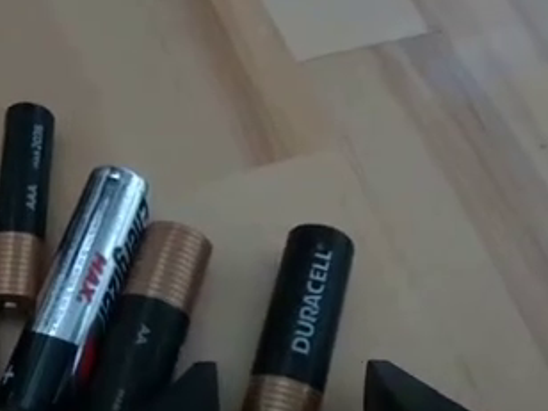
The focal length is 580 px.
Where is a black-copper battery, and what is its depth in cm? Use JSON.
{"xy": [16, 251], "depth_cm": 10.7}
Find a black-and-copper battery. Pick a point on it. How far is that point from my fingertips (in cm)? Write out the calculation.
Where the fingertips would meet: at (281, 386), depth ≈ 10.9 cm
Black-and-copper battery: at (310, 292), depth ≈ 10.8 cm
Ahead = object depth − fingertip depth = 10.8 − 10.9 = -0.1 cm
Right of the fingertips ≈ 0.5 cm
Down from the fingertips ≈ -1.8 cm
Straight-line distance = √(ahead² + right² + down²) = √((-0.1)² + 0.5² + (-1.8)²) = 1.9 cm
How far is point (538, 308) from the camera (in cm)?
12.7
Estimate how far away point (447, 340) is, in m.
0.121
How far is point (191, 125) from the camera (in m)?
0.132
